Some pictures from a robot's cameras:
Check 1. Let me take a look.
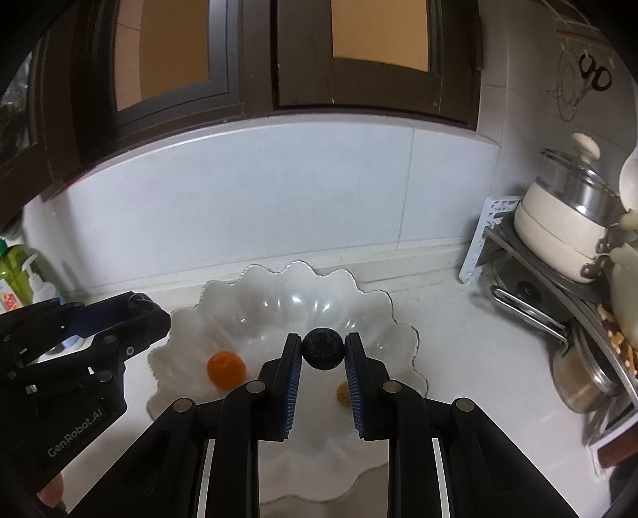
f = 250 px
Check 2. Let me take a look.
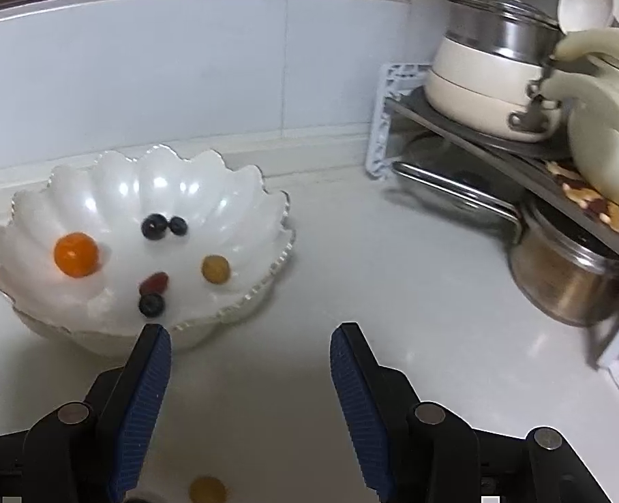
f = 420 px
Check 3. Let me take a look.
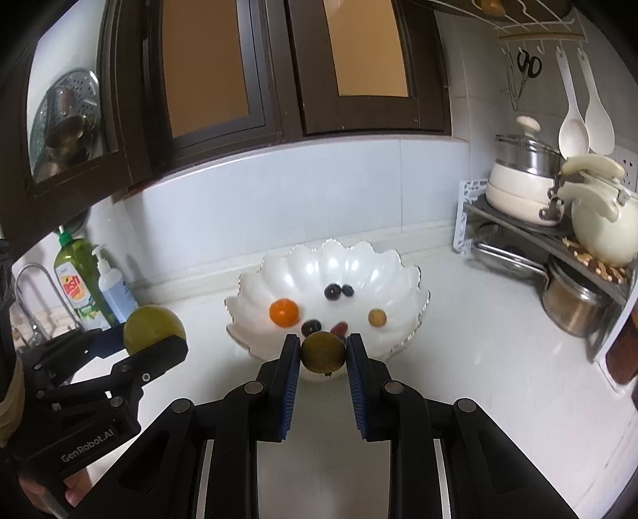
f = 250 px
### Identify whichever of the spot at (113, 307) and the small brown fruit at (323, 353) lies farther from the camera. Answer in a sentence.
From the camera's viewpoint, the farther of the spot at (113, 307) and the small brown fruit at (323, 353) is the spot at (113, 307).

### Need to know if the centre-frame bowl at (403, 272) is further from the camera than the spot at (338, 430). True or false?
true

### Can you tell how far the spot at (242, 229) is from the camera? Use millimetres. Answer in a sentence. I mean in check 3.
Along the camera's viewing axis, the spot at (242, 229) is 437 mm out.

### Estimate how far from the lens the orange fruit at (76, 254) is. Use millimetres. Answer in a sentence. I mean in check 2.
Relative to the camera, the orange fruit at (76, 254) sits at a depth of 340 mm.

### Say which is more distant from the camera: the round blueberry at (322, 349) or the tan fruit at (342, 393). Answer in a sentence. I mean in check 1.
Given the round blueberry at (322, 349) and the tan fruit at (342, 393), the farther one from the lens is the tan fruit.

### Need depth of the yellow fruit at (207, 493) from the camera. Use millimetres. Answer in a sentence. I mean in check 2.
Measured from the camera, the yellow fruit at (207, 493) is 216 mm away.

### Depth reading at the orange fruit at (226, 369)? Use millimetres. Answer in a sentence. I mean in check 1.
In camera coordinates, the orange fruit at (226, 369) has a depth of 231 mm.

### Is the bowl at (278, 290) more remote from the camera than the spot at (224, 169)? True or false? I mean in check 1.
true

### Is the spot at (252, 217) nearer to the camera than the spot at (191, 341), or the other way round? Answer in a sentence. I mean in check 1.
Looking at the spot at (191, 341) and the spot at (252, 217), the camera sits closer to the spot at (191, 341).

